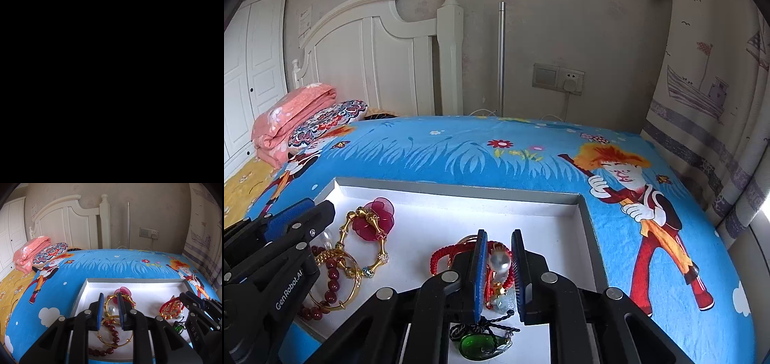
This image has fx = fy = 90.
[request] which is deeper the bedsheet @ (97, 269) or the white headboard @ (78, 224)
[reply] The white headboard
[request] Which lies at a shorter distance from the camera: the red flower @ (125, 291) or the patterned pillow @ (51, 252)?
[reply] The red flower
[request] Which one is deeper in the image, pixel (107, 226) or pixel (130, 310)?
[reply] Pixel (107, 226)
